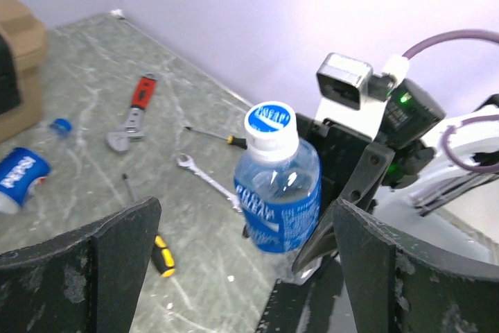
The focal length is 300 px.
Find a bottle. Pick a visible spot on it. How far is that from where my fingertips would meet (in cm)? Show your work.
Where the fingertips would meet: pixel (244, 203), depth ≈ 14.9 cm
Bottle: pixel (276, 176), depth ≈ 18.4 cm
Ahead = object depth - fingertip depth = 18.4 - 14.9 = 3.5 cm
Right of the fingertips ≈ 1.8 cm
Down from the fingertips ≈ -1.2 cm
Straight-line distance = √(ahead² + right² + down²) = √(3.5² + 1.8² + (-1.2)²) = 4.1 cm
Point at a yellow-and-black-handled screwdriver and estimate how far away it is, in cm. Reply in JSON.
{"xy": [163, 259], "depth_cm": 44.6}
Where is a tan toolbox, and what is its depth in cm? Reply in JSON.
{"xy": [5, 35], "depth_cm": 35.7}
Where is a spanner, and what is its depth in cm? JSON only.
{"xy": [129, 133], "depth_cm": 57.3}
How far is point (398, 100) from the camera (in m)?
0.30
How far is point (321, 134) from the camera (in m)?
0.28
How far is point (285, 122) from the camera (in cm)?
16.4
